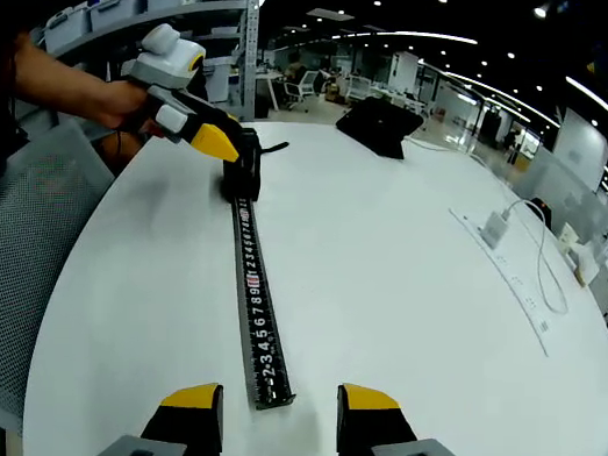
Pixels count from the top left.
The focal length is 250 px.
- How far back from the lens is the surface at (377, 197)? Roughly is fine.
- I'd say 368 millimetres.
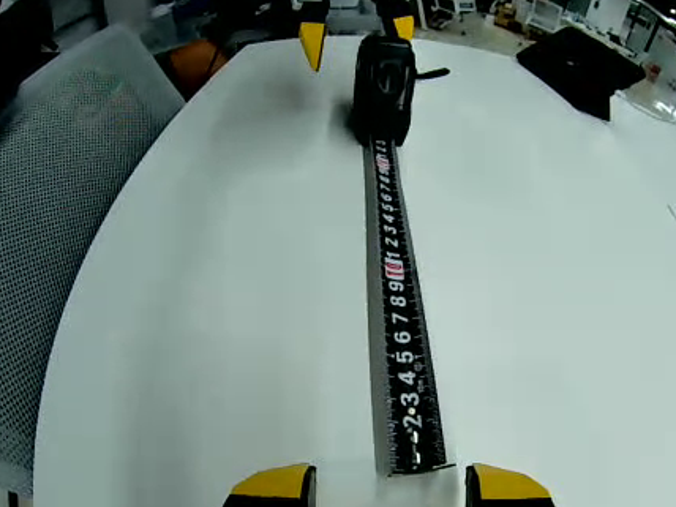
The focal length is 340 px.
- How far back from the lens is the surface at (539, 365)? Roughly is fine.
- I'd say 148 millimetres.
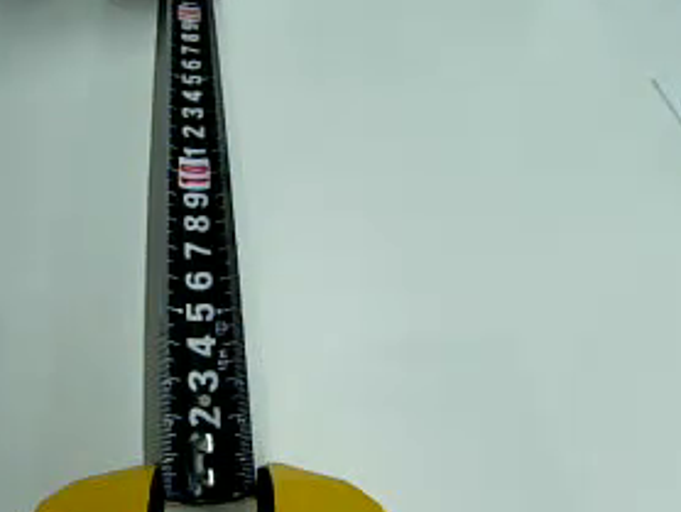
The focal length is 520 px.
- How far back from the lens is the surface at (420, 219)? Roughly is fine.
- I'd say 199 millimetres.
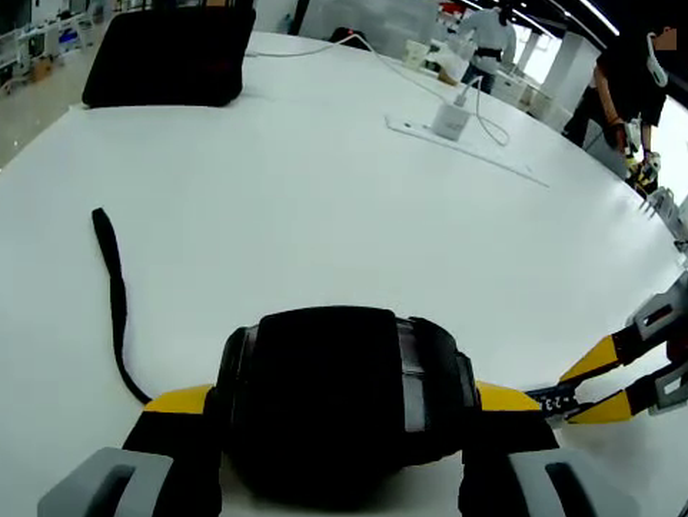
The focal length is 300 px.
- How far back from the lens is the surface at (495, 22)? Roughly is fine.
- I'd say 1916 millimetres.
